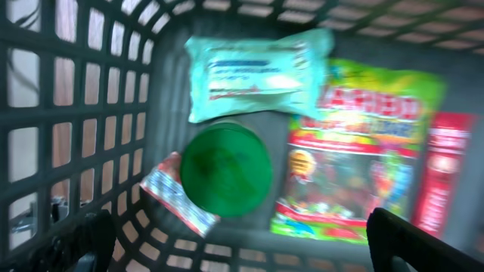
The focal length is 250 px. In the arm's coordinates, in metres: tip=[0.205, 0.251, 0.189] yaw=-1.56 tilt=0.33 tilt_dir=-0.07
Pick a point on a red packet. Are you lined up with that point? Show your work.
Red packet: at (451, 127)
Spot straight below the gripper: (238, 172)
Gap right in the picture ~ 0.216 m
Gap up in the picture ~ 0.026 m
Picture right, in the arm's axes = (cos(yaw), sin(yaw)) = (cos(-1.56), sin(-1.56)) = (0.011, -1.000)
Picture up, in the arm's axes = (-sin(yaw), cos(yaw)) = (1.000, 0.011)
Move = gap right * picture right + gap up * picture up = 0.216 * (0.011, -1.000) + 0.026 * (1.000, 0.011) = (0.028, -0.216) m
Goal = tip + move = (0.205, 0.251) + (0.028, -0.216) = (0.233, 0.035) m
Distance to move = sqrt(0.028**2 + (-0.216)**2) = 0.218 m
Lined up (within 0.02 m)? 0.218 >= 0.02, so no
